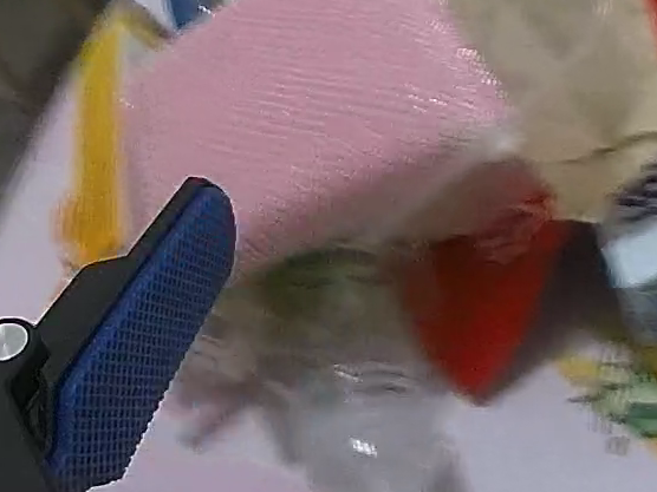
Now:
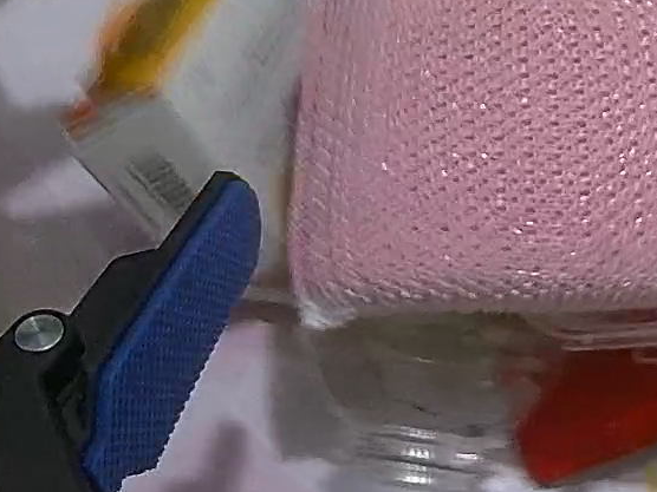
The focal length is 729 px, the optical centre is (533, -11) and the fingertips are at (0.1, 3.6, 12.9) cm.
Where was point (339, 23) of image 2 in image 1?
[138, 117]
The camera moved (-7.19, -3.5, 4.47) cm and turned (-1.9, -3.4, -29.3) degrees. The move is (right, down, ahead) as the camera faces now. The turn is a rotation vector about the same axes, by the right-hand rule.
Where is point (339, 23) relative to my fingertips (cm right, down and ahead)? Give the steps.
Same point in image 1: (138, 117)
Lens distortion: too large to triangulate
Depth by eye ≈ 16.4 cm
Right of the camera = (x - centre x) · depth / focal length = (339 - 533) · 16.4 / 729 = -4.4 cm
Down from the camera = (y - centre y) · depth / focal length = (23 - (-11)) · 16.4 / 729 = 0.8 cm
From the fingertips = (right, down, depth) - fingertips = (-4.4, 0.8, 16.4) - (0.1, 3.6, 12.9) = (-4.5, -2.8, 3.5) cm
If I closed now, would that point be between the fingertips? no
